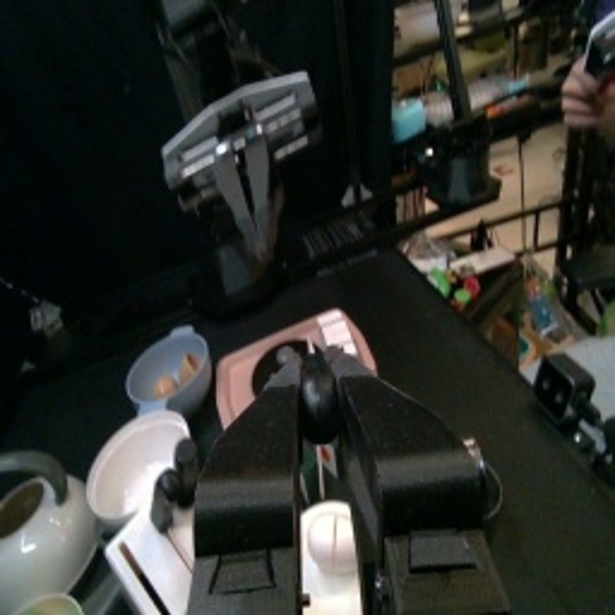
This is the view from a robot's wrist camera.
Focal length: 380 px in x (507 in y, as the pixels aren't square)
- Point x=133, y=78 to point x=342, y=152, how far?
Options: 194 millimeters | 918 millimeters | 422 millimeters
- 422 millimeters
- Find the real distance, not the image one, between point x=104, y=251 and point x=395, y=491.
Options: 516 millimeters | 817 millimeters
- 817 millimeters
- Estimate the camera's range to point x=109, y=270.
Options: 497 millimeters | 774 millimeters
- 774 millimeters
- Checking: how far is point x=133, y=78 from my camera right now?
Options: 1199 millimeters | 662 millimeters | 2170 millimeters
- 662 millimeters
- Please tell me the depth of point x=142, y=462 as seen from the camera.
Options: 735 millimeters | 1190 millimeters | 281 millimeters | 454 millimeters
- 454 millimeters
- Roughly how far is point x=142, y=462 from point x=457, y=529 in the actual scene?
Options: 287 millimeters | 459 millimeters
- 459 millimeters
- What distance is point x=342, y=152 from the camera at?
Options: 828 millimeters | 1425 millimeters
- 828 millimeters
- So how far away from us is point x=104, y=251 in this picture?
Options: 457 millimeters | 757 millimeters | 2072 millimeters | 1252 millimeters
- 757 millimeters
